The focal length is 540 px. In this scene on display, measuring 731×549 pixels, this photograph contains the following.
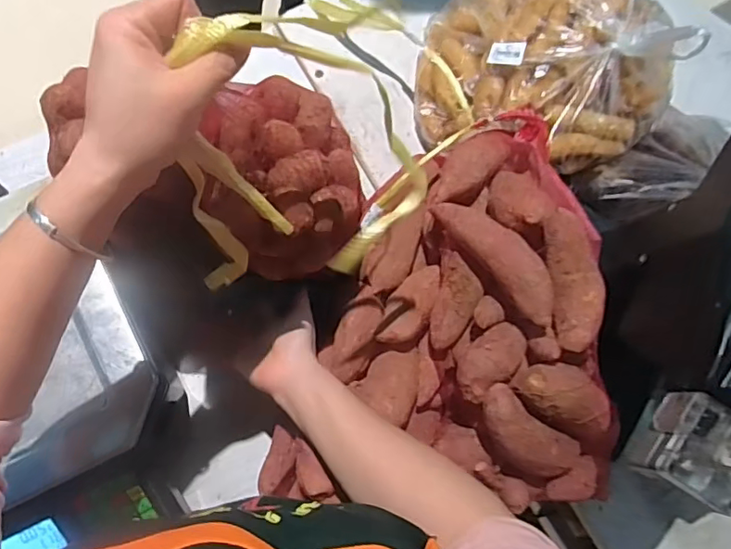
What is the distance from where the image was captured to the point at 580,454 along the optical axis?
0.575m

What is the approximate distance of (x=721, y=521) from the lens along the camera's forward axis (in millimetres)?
693

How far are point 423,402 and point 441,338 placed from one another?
72mm

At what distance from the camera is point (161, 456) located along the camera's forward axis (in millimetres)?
538

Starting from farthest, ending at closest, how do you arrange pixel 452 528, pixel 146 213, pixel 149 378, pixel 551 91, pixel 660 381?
1. pixel 551 91
2. pixel 146 213
3. pixel 149 378
4. pixel 660 381
5. pixel 452 528

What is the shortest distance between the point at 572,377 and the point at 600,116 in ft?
1.107

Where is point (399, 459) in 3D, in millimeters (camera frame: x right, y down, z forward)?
(25, 154, 449)

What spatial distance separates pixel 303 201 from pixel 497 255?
0.675 ft

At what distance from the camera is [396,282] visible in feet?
1.957

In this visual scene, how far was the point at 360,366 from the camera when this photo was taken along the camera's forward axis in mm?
570

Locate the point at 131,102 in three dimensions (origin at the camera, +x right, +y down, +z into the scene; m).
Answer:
(-0.123, -0.089, 0.272)

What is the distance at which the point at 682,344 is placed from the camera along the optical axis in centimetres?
42.0

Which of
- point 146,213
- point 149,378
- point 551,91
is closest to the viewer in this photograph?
point 149,378

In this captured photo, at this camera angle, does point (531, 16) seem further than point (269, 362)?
Yes

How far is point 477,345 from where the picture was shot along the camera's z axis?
53.4 cm

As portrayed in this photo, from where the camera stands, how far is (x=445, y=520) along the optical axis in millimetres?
399

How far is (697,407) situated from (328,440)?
0.265m

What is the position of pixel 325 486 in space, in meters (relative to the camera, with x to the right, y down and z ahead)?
(-0.040, 0.203, 0.502)

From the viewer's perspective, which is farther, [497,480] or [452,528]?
[497,480]

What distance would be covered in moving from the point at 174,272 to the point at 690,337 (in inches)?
20.27

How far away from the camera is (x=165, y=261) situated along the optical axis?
643 millimetres

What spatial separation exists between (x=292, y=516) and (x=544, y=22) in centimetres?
62.5
